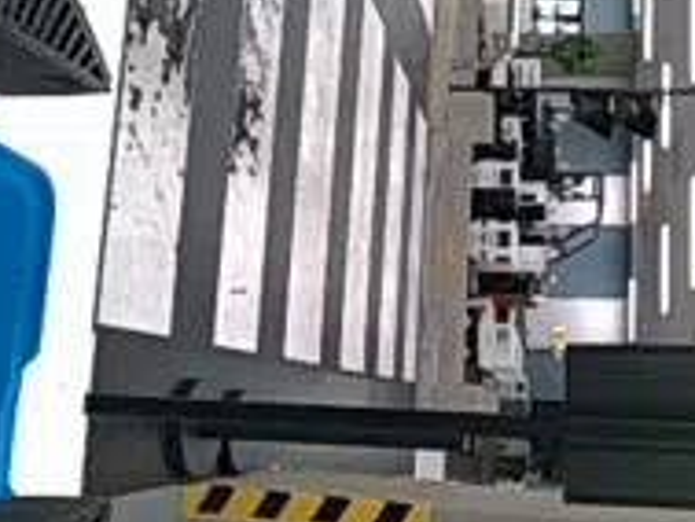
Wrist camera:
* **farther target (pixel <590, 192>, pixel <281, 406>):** Pixel <590, 192>
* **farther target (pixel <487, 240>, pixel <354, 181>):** Pixel <487, 240>
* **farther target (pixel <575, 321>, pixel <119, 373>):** Pixel <575, 321>
